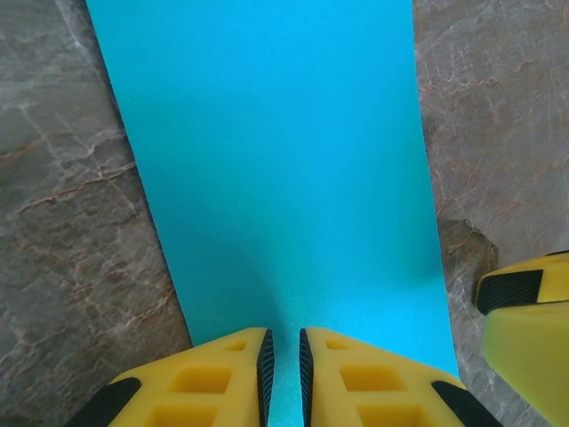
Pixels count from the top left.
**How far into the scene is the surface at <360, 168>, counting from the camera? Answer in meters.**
Roughly 0.106 m from the viewpoint.

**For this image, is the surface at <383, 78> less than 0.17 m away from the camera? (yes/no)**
Yes.

